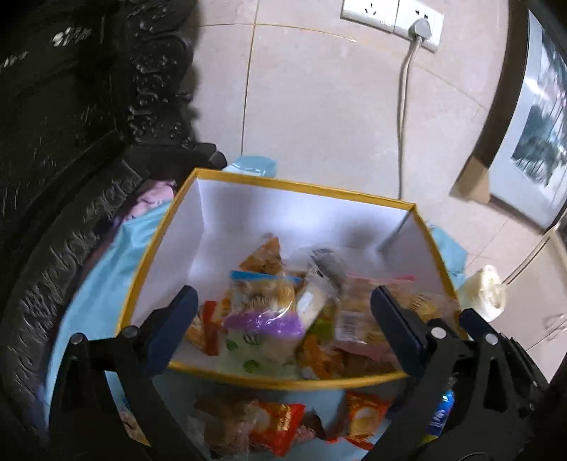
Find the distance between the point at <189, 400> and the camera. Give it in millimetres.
170
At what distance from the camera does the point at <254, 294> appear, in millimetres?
199
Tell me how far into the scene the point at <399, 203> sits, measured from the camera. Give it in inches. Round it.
11
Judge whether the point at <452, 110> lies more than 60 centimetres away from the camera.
no
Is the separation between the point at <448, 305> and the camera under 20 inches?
yes
